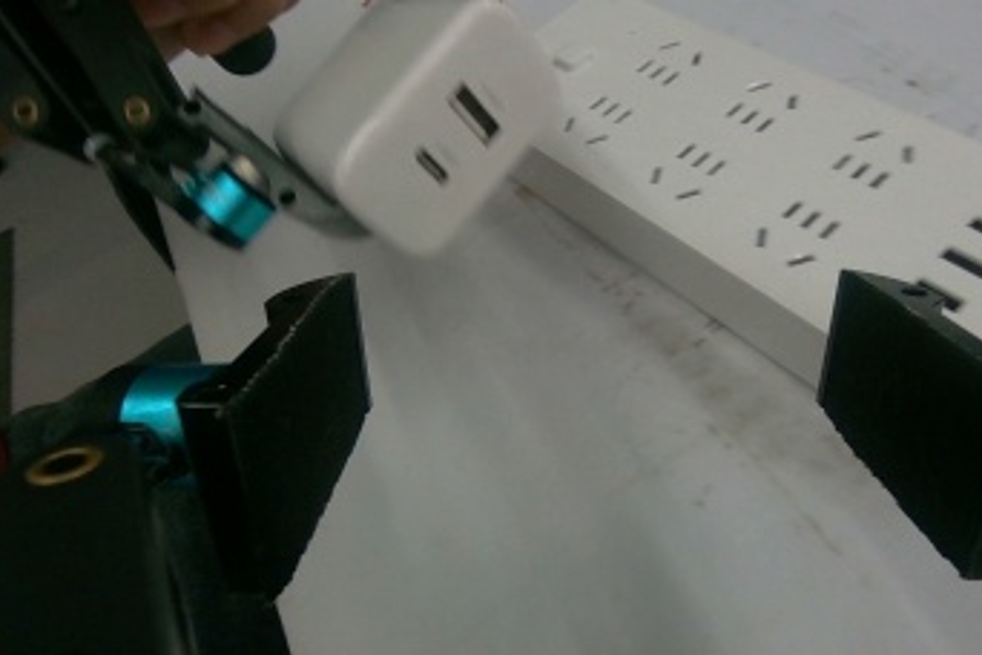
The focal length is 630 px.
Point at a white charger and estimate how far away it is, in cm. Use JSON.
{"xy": [420, 110], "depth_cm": 12.3}
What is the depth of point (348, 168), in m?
0.120
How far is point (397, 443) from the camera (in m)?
0.207
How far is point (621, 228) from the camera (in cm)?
21.5
